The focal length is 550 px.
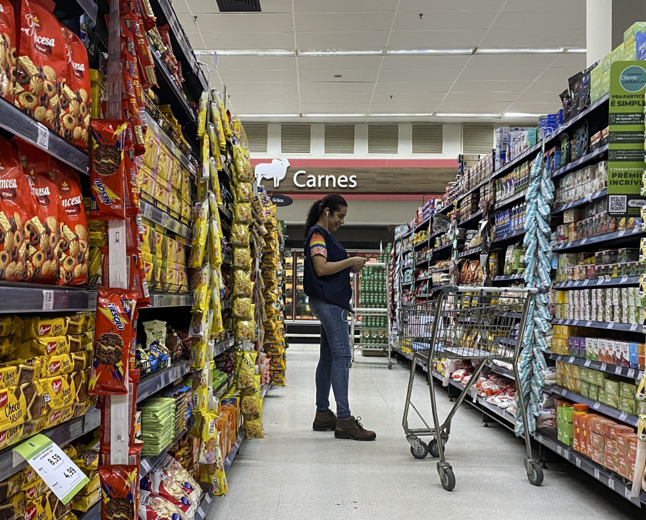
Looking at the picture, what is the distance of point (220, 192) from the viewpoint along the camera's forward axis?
125 inches

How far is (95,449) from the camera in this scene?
1517 millimetres

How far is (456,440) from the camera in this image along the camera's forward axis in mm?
4035

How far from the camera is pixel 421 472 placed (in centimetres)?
326

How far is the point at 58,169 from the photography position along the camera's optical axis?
129 centimetres

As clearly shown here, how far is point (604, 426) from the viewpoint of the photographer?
2.67 metres

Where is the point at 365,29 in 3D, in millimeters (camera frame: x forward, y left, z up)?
(7961, -618, 3334)

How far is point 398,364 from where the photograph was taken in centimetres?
947

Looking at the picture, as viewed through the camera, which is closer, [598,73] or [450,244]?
[598,73]

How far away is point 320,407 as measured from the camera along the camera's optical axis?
14.0ft

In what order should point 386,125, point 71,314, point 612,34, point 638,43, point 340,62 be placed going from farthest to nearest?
1. point 386,125
2. point 340,62
3. point 612,34
4. point 638,43
5. point 71,314

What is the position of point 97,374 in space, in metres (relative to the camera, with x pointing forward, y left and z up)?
(1.33, 0.55, -0.28)

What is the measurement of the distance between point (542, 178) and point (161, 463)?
9.27 feet

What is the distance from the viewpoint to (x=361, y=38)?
8.25 metres

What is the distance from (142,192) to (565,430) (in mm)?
2634

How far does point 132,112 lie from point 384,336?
8.54 metres

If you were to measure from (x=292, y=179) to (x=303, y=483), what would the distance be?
9.07 meters

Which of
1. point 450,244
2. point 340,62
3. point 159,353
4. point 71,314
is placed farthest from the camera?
point 340,62

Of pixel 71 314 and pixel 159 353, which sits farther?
pixel 159 353

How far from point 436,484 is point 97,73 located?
2.63 meters

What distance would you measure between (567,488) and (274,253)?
11.7ft

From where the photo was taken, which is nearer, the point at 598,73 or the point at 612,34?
the point at 598,73

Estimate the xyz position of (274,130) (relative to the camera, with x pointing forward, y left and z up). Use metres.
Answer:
(12.19, 1.08, 2.86)
